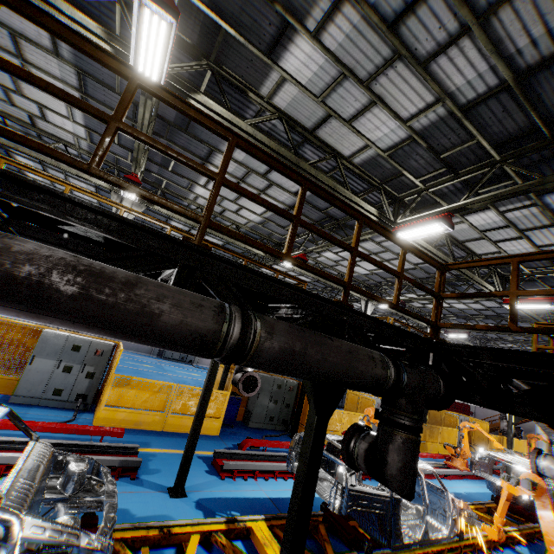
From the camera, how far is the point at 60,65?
745 cm

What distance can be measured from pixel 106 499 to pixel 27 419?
586 cm

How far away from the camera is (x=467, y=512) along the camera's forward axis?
6.58m

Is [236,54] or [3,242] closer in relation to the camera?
[3,242]

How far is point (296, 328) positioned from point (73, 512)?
4.36 metres

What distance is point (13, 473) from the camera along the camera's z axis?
10.5ft

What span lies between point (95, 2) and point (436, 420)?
24.9 metres

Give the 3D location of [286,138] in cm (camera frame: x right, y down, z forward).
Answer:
(26, -397, 796)

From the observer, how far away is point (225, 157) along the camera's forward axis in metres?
2.91

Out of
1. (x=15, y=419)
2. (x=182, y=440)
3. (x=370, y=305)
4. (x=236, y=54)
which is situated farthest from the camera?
(x=370, y=305)

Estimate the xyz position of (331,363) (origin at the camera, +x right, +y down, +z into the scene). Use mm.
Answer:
(526, 845, 2691)

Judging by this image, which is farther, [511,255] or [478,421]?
[478,421]

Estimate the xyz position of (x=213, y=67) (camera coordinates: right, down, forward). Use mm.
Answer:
(-1419, -4664, 6180)

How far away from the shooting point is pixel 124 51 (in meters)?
5.24

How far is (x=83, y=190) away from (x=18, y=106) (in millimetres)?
7712

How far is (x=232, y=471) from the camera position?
23.9ft

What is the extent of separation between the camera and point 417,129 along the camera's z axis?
6602mm

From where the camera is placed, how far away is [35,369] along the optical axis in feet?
28.2

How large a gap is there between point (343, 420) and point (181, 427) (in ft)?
24.4

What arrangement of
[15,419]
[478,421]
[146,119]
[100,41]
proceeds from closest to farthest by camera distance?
[15,419]
[100,41]
[146,119]
[478,421]

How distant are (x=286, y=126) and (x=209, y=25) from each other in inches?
98.9

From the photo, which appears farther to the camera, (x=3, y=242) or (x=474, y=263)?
(x=474, y=263)

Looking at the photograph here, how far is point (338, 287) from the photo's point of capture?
17594mm
